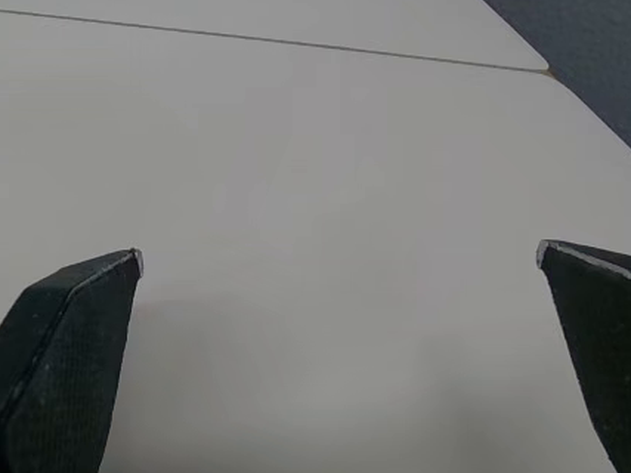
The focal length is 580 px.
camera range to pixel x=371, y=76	0.217 m
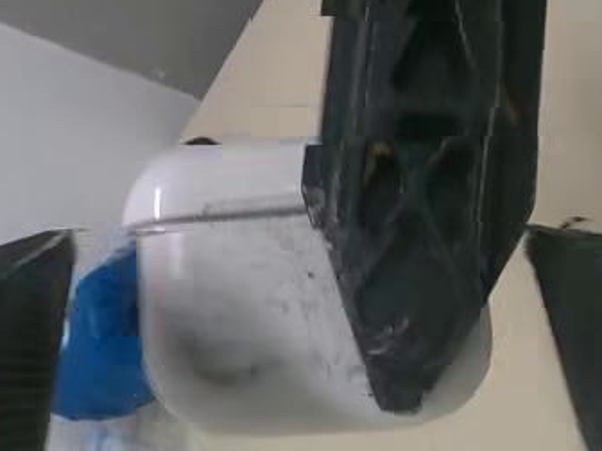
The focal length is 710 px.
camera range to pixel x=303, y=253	0.101 m
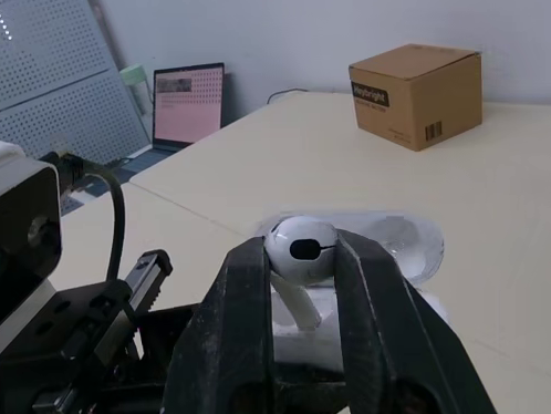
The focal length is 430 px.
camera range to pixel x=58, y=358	0.119 m
